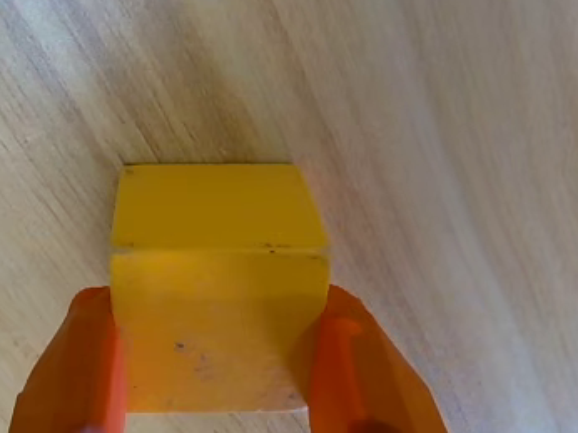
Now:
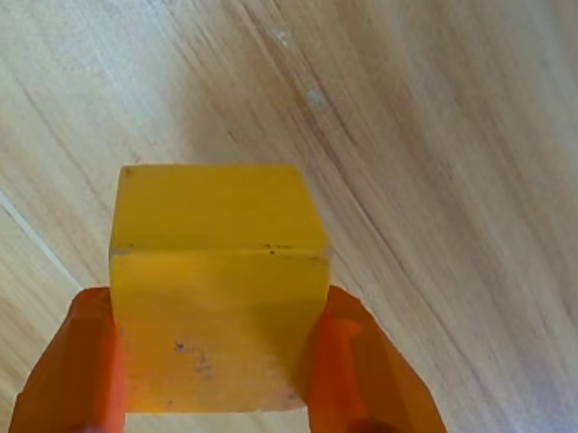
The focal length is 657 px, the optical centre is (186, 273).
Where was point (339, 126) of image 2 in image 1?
hidden
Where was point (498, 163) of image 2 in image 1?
[399, 323]
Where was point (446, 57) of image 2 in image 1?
[345, 219]
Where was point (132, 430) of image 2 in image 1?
out of view
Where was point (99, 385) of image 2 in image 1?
on the gripper
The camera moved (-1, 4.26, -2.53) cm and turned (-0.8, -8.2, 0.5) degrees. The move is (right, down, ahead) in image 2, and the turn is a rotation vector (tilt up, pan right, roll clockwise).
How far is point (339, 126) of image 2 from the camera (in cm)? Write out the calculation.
Same point in image 1: hidden, so can't triangulate
Estimated depth: about 18.8 cm
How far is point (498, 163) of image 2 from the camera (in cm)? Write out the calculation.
Same point in image 1: (399, 323)
Lens distortion: small
With the camera's turn undone = (399, 323) rotated by (0.8, 8.2, -0.5) degrees = (509, 314)
Disparity in y = 314 - 163 = 151 px
Pixels from centre = 314 - 273 = 41 px
Depth = (focal length * move down - pixels from centre * move ahead) / disparity = (657 * 4.26 - 41 * (-2.53)) / 151 = (2798.82 - (-103.73)) / 151 = 2902.55 / 151 = 19.2 cm
